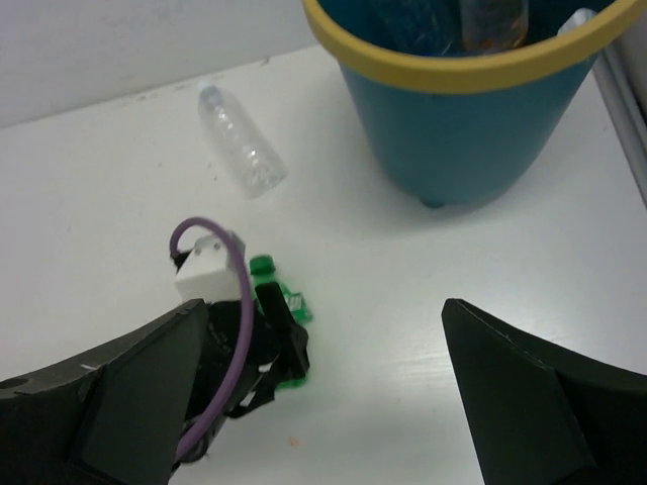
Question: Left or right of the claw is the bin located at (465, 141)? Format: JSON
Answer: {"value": "right"}

